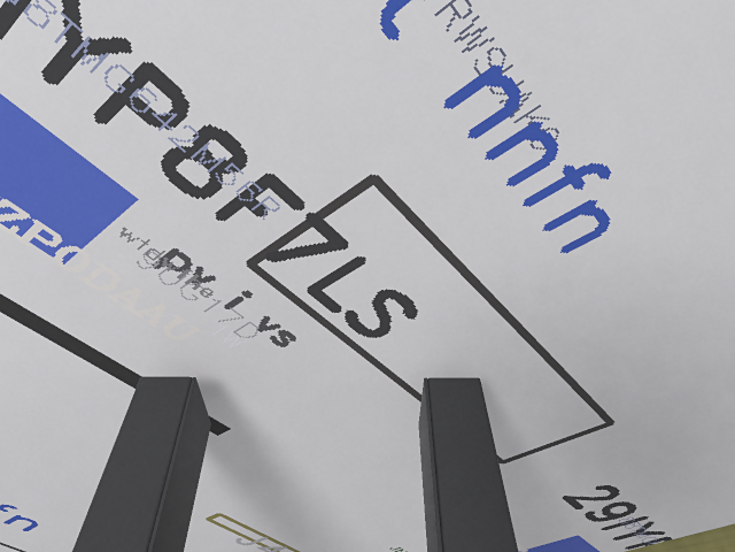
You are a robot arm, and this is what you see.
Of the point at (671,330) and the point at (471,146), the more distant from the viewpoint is the point at (671,330).
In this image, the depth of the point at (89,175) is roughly 3.3 in.
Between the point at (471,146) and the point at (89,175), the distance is 2.1 in.
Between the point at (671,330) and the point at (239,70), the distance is 3.2 in.
